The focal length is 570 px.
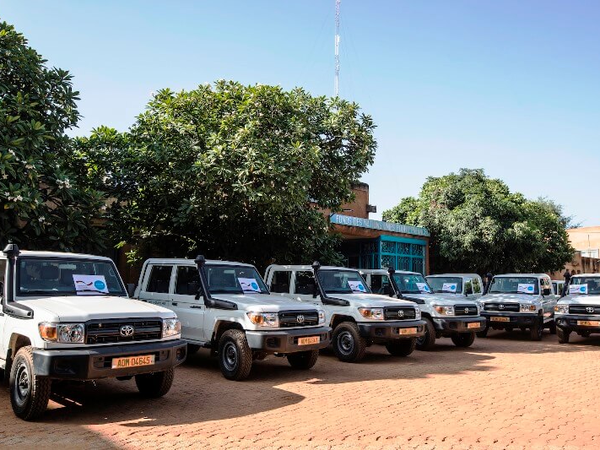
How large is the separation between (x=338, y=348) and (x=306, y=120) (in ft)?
20.5

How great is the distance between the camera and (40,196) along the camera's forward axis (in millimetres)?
10370

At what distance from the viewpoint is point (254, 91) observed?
13768mm

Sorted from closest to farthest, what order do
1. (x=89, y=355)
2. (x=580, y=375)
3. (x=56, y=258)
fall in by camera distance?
1. (x=89, y=355)
2. (x=56, y=258)
3. (x=580, y=375)

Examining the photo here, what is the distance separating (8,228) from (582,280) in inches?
549

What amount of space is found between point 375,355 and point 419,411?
5122 millimetres

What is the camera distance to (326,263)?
16.7 meters

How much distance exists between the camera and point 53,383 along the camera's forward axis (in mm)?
7582

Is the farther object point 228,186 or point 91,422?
point 228,186

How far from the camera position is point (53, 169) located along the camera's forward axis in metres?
11.4

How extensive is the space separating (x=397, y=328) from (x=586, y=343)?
24.5 feet

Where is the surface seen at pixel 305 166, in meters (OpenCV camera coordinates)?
(0.14, -1.38, 13.46)

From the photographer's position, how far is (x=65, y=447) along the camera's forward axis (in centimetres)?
548

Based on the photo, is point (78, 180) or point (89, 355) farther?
point (78, 180)

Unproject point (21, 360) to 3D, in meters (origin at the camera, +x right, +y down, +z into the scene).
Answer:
(-3.10, 1.50, 6.34)

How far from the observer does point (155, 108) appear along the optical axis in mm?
15000

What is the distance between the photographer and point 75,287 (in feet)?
24.6

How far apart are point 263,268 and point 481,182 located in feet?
54.9

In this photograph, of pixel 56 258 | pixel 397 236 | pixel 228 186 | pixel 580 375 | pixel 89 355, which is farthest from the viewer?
pixel 397 236

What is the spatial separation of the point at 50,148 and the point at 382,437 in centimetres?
933

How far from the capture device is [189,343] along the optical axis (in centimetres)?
995

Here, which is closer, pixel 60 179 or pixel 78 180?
pixel 60 179

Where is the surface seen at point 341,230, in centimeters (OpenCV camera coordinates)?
(158, 19, 2167)
